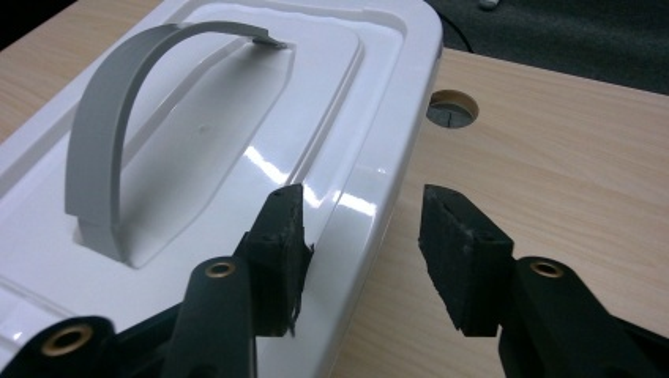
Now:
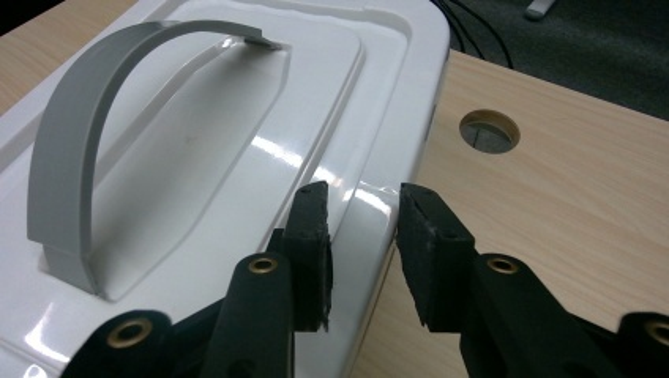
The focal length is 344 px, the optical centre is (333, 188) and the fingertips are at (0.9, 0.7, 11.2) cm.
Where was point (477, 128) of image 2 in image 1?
[440, 108]
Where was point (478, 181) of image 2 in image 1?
[446, 155]
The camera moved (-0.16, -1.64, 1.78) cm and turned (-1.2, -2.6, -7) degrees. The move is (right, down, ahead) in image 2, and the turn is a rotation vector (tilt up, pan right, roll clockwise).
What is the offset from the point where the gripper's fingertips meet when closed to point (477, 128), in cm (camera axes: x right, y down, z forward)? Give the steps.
Same point in image 1: (440, 108)
Lens distortion: small
With the camera's turn undone = (440, 108) rotated by (1.2, 2.6, 7) degrees = (468, 114)
Parallax in y = 114 − 128 = -14 px
Pixels from centre = 114 − 188 = -74 px
Depth = (focal length × move down − pixels from centre × move ahead) / parallax = (344 × (-1.64) − (-74) × 1.78) / (-14) = (-564.16 − (-131.72)) / (-14) = -432.44 / (-14) = 30.9 cm
Right of the camera = (x − centre x) × depth / focal length = (477 − 333) × 30.9 / 344 = 12.9 cm
Down from the camera = (y − centre y) × depth / focal length = (128 − 188) × 30.9 / 344 = -5.4 cm
From the fingertips = (right, down, depth) − fingertips = (12.9, -5.4, 30.9) − (0.9, 0.7, 11.2) = (12.0, -6.1, 19.7) cm
Is that point where the fingertips would close? no
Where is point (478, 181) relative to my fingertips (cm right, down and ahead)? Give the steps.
Same point in image 1: (446, 155)
Lens distortion: small
With the camera's turn undone = (446, 155) rotated by (1.2, 2.6, 7) degrees = (467, 162)
Parallax in y = 162 − 181 = -19 px
Pixels from centre = 162 − 188 = -26 px
Depth = (focal length × move down − pixels from centre × move ahead) / parallax = (344 × (-1.64) − (-26) × 1.78) / (-19) = (-564.16 − (-46.28)) / (-19) = -517.88 / (-19) = 27.3 cm
Right of the camera = (x − centre x) × depth / focal length = (478 − 333) × 27.3 / 344 = 11.5 cm
Down from the camera = (y − centre y) × depth / focal length = (181 − 188) × 27.3 / 344 = -0.6 cm
From the fingertips = (right, down, depth) − fingertips = (11.5, -0.6, 27.3) − (0.9, 0.7, 11.2) = (10.6, -1.3, 16.1) cm
Is that point where the fingertips would close? no
